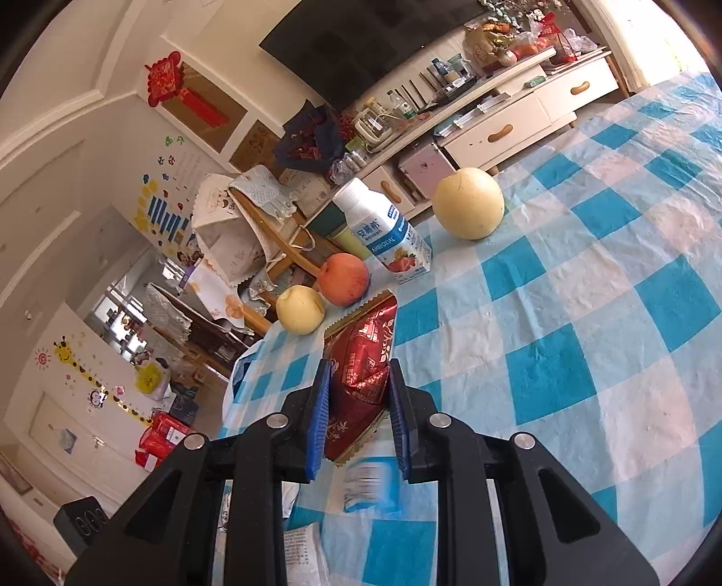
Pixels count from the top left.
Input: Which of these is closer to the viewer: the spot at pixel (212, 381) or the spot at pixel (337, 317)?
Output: spot at pixel (337, 317)
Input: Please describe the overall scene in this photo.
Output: A black two-fingered gripper reaches over a table in a home, with a shiny packet between its fingers and several round fruits and a bottle farther back. Behind the table are a long white cabinet with drawers, a dark television screen and a cluttered room with wall decorations. The whole view is tilted, so the room appears to slant.
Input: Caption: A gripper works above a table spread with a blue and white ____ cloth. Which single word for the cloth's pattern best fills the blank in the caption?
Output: Checkered
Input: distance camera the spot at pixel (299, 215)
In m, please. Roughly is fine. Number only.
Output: 1.7
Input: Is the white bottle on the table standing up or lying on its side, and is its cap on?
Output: Standing up, cap on
